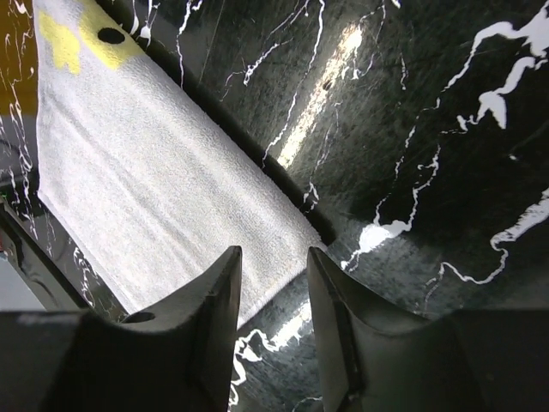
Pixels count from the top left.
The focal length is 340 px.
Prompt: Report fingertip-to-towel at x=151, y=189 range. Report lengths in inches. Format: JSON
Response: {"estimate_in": 5.1}

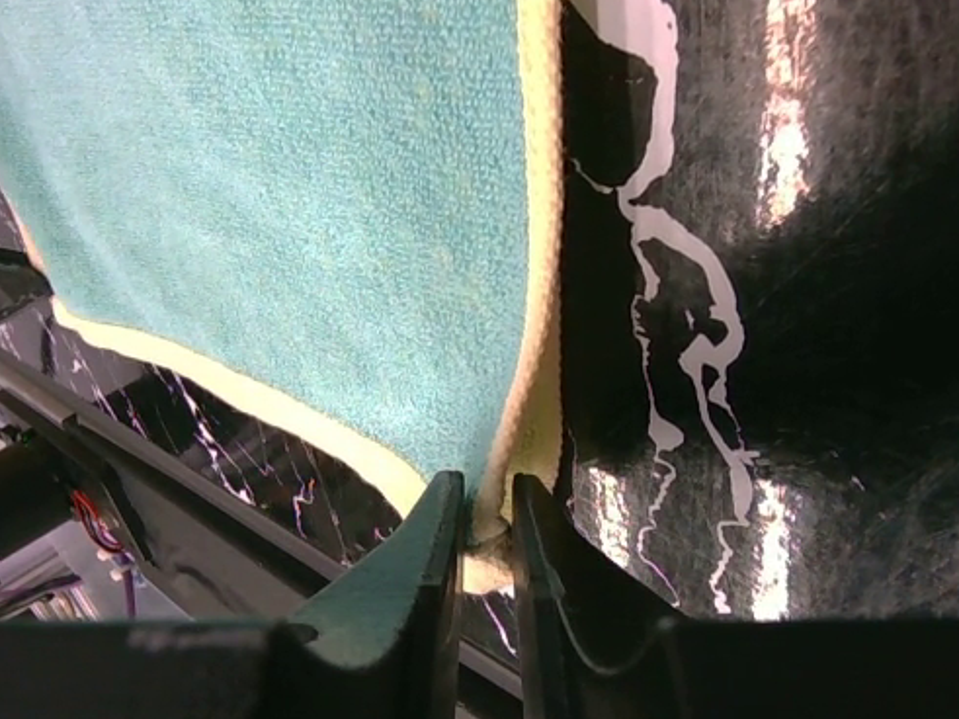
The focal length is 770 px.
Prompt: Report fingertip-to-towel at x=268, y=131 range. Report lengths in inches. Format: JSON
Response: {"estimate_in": 3.4}

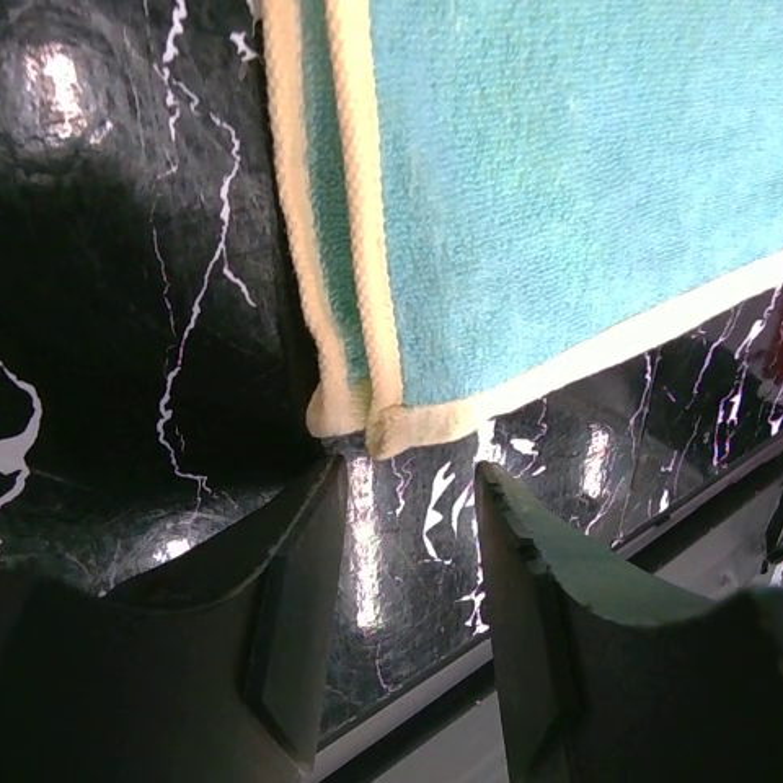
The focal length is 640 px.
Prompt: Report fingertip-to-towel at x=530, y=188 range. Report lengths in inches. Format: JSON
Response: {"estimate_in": 2.8}

